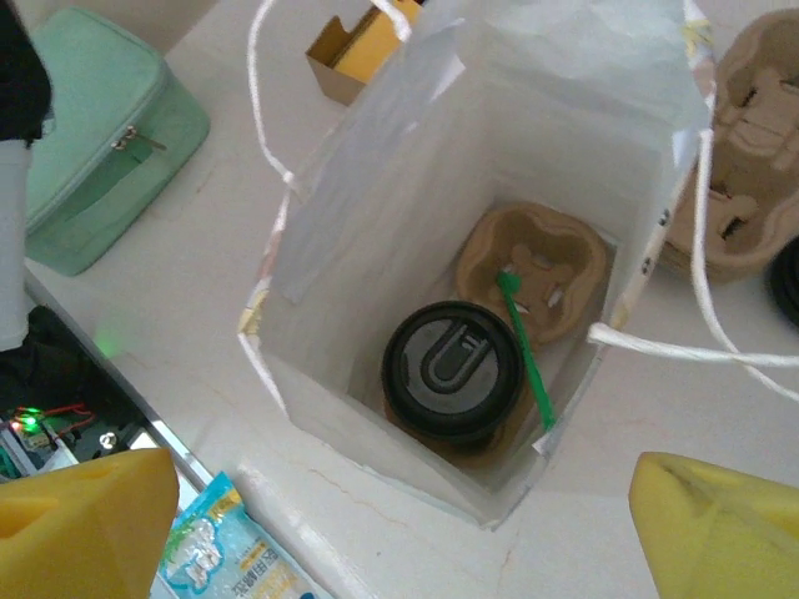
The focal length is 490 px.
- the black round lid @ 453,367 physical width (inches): 3.4
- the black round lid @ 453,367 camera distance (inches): 11.7
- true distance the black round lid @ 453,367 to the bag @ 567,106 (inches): 6.5
